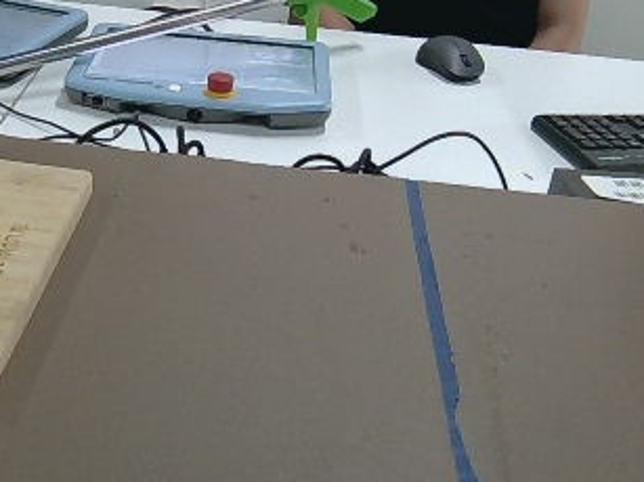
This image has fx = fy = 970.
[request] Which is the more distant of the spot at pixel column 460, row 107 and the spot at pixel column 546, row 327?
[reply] The spot at pixel column 460, row 107
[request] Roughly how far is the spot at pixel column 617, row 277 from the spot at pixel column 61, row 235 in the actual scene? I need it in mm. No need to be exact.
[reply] 368 mm
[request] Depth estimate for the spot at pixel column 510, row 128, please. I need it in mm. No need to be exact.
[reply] 1147 mm
